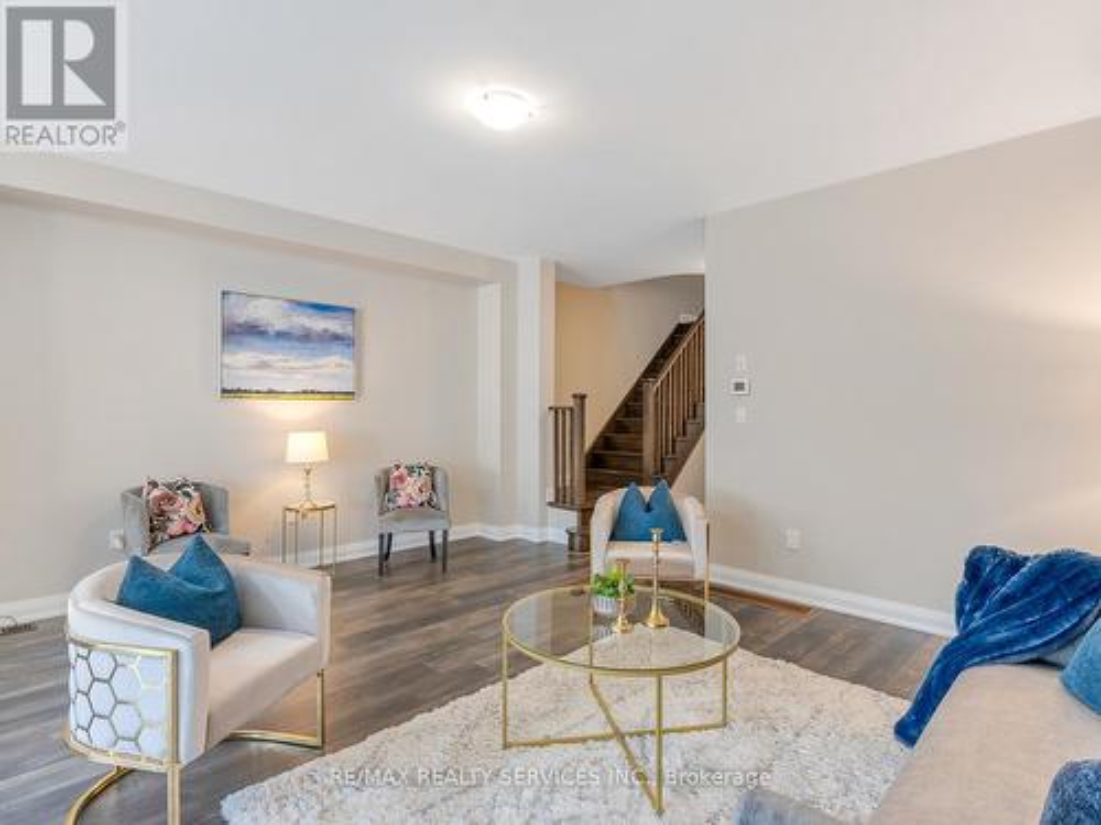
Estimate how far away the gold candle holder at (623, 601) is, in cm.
238.5
